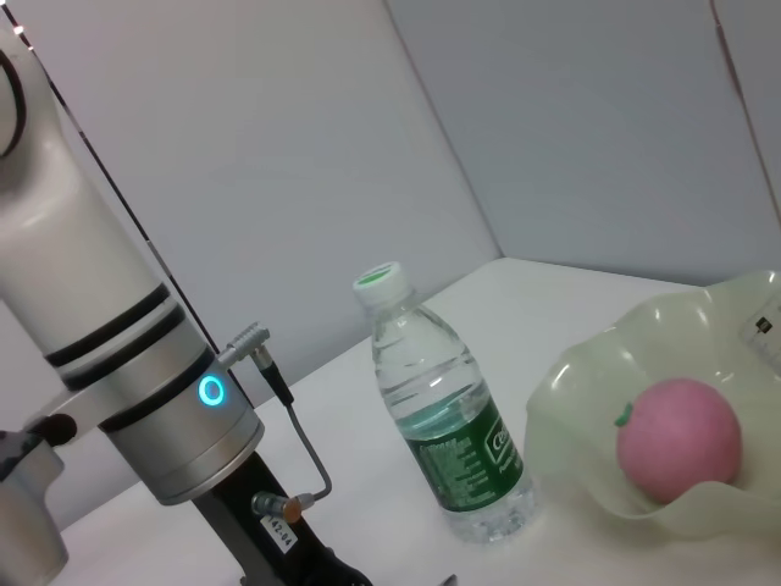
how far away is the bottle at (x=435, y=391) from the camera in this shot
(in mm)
I'd say 421 mm.
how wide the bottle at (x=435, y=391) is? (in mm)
My estimate is 57 mm.
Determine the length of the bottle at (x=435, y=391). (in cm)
My estimate is 18.1 cm.
